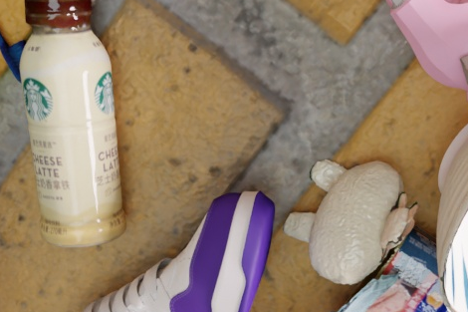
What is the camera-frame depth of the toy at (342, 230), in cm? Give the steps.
Edges: (284, 223), (414, 223)
True size across the line of sight ≈ 8.6 cm
Size in the image = 414 - 284 = 130 px
Focal length ≈ 910 px
Depth = focal length · true size / size in the image = 910 · 8.6 / 130 = 60.2 cm
